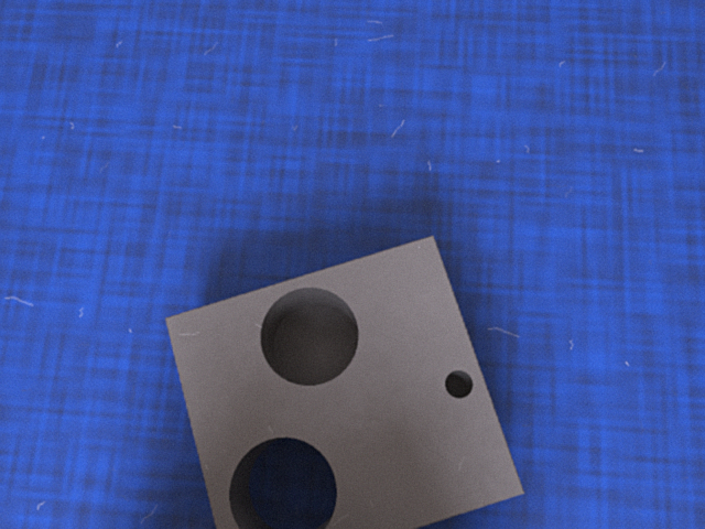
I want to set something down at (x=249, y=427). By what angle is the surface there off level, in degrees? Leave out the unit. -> 0
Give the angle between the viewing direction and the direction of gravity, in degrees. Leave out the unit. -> 14
